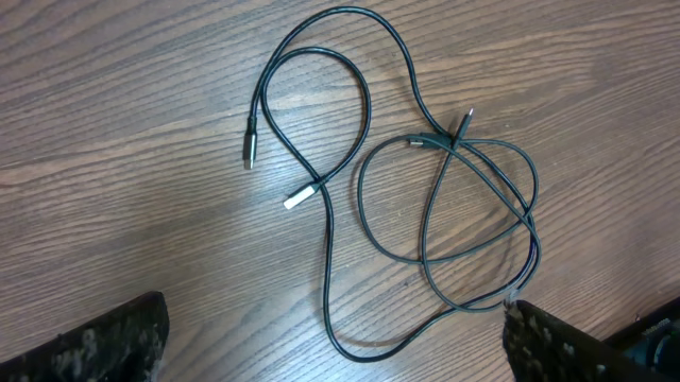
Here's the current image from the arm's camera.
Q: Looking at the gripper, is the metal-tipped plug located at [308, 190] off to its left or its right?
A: Left.
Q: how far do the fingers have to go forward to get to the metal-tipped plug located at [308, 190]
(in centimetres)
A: About 19.7 cm.
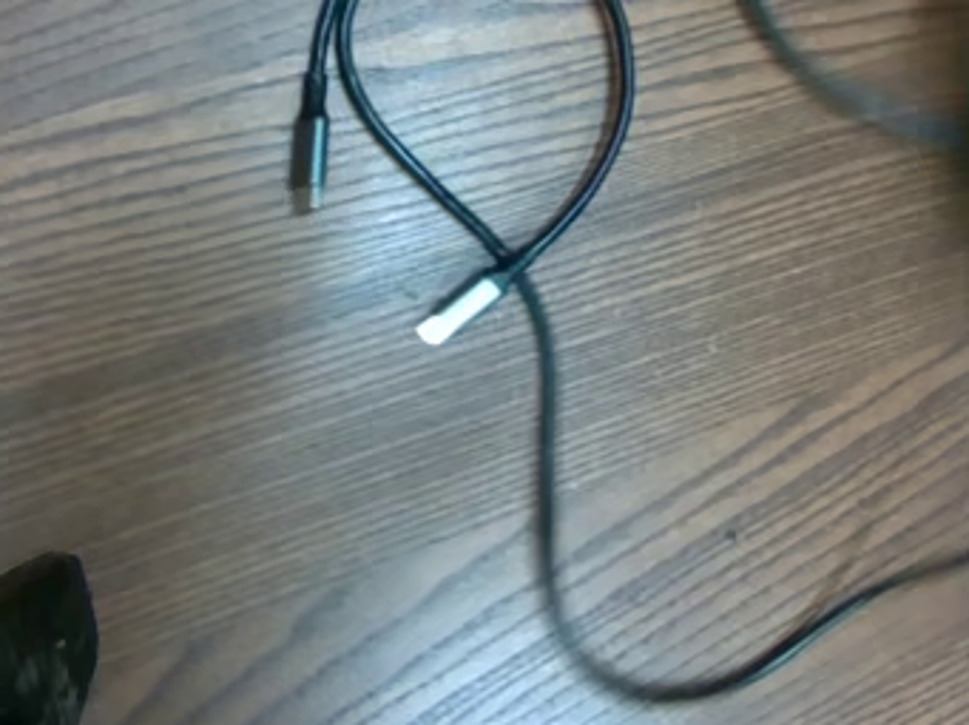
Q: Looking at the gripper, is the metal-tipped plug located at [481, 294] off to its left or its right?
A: Left.
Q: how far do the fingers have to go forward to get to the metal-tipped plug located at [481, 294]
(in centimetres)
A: About 20.1 cm.
